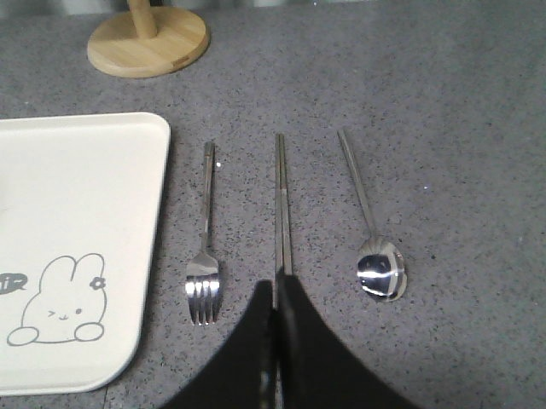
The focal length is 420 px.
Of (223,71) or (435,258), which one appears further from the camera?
(223,71)

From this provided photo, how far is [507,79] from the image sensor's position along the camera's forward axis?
46.3 cm

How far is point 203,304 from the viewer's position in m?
0.31

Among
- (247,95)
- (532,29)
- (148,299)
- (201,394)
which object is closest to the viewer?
(201,394)

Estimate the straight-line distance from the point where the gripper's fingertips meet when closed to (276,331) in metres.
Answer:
0.03

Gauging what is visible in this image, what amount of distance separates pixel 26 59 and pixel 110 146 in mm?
207

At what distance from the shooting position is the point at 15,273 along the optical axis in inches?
12.98

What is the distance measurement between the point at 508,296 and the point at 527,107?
22.5 centimetres

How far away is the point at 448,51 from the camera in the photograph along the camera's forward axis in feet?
1.64

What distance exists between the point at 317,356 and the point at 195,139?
363 mm

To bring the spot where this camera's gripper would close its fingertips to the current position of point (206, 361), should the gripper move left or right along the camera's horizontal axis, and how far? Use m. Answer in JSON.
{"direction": "left", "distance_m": 0.046}

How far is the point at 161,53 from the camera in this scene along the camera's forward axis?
0.49 meters

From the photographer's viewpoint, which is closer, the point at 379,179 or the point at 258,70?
the point at 379,179

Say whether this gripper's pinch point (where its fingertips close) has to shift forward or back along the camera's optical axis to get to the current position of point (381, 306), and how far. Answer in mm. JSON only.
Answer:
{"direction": "forward", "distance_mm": 189}

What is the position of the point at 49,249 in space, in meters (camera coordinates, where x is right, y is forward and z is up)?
(-0.179, 0.343, -0.044)

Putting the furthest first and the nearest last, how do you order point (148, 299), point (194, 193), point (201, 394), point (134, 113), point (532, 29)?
point (532, 29) → point (134, 113) → point (194, 193) → point (148, 299) → point (201, 394)

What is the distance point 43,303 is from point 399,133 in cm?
34.3

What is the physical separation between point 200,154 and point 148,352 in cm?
18.8

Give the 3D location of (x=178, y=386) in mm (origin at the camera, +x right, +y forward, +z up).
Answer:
(-60, 275, -125)

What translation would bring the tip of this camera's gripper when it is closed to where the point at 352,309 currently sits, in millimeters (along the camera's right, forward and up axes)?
(57, 189, -51)

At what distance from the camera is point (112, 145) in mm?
414

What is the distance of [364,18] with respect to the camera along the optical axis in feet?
1.81

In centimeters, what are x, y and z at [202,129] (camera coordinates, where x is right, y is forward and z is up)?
(-6.9, 42.9, 6.7)

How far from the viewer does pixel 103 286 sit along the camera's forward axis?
12.61 inches

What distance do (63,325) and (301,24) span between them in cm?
44.3

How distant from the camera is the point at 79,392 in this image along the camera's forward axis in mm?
274
